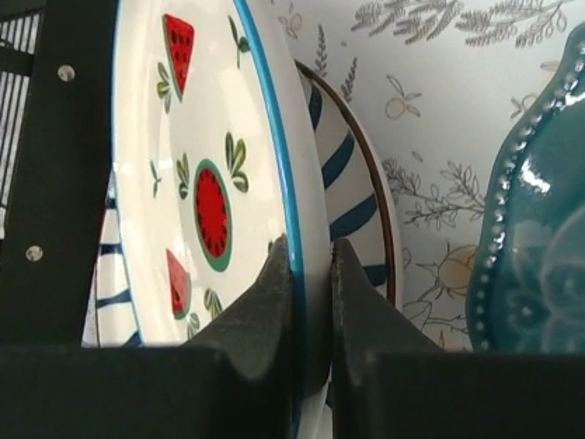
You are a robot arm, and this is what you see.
The distance between the lens and the surface at (x=516, y=218) is 145 mm.
The distance from the camera to the surface at (x=191, y=55) is 202 mm.
The surface at (x=401, y=309) appears at a camera distance of 179 mm.
The segment joining the surface at (x=401, y=309) and the surface at (x=86, y=205) has a length of 201 mm.
As for the surface at (x=86, y=205) and the surface at (x=358, y=31), the farther away is the surface at (x=86, y=205).
Comparing the surface at (x=136, y=20) and the surface at (x=136, y=157), the smaller distance from the camera belongs to the surface at (x=136, y=20).
